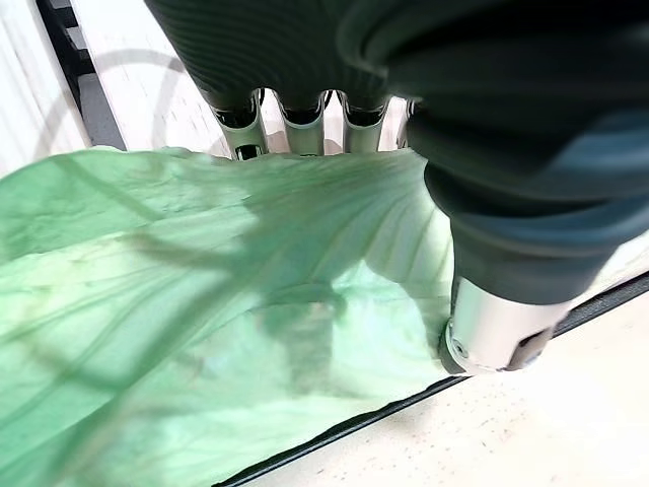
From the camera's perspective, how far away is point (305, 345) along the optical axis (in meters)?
0.092

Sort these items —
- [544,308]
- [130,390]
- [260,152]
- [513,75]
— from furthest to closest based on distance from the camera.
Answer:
1. [260,152]
2. [130,390]
3. [544,308]
4. [513,75]

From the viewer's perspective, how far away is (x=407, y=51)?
0.048 metres

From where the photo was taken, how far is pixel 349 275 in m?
0.098

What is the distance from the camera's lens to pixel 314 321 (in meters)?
0.093

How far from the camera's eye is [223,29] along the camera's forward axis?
6.3 centimetres

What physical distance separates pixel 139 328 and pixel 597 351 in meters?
0.155

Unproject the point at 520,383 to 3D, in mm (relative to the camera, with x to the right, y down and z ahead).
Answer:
(66, 42, 111)

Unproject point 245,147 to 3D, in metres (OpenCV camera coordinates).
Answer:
(-0.032, -0.043, 0.120)

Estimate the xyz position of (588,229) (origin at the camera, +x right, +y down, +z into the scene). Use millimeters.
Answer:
(37, -5, 46)

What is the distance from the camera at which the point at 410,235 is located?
4.01 inches

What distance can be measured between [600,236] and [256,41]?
71 mm

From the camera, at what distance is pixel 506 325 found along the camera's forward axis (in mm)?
71

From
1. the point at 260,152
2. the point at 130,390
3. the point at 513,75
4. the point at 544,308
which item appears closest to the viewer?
the point at 513,75

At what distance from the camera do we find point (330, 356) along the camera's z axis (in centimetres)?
9.3

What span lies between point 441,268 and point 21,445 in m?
0.124

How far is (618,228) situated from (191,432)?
0.103 m

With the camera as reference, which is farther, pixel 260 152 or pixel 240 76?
pixel 260 152

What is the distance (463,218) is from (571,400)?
0.320ft

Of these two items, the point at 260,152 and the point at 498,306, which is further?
the point at 260,152

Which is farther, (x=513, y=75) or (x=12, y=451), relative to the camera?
(x=12, y=451)

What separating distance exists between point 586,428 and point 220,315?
124 millimetres

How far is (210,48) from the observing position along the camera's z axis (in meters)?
0.070
